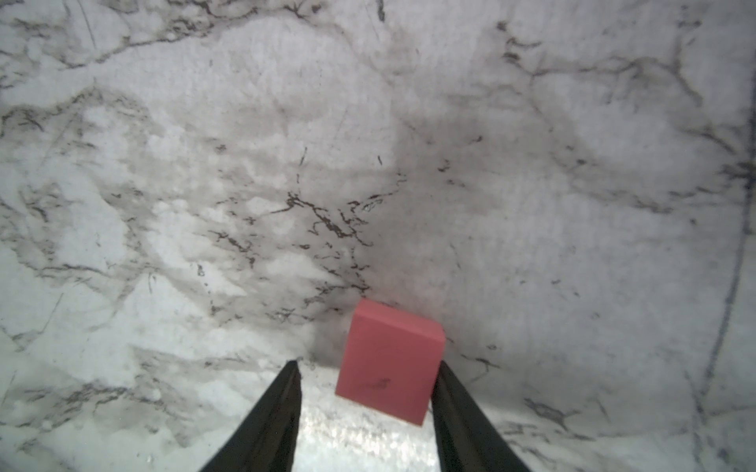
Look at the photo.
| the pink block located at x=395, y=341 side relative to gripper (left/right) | Right. |
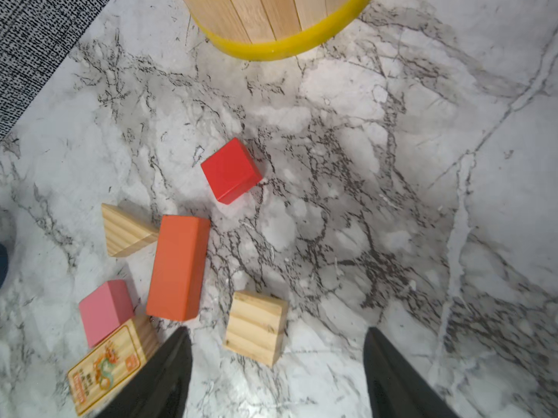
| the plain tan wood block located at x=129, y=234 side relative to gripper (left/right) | Left. |
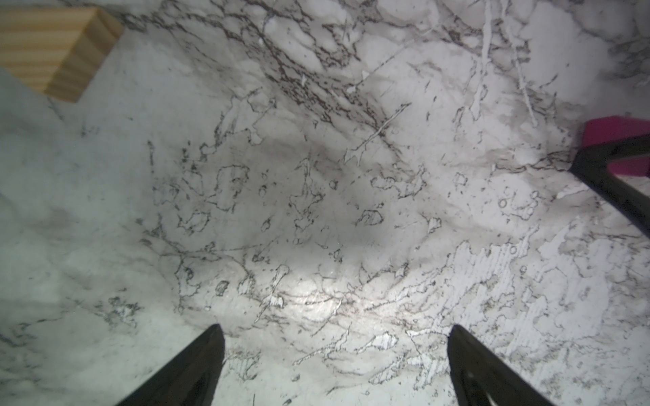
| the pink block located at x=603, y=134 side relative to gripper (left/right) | Right. |
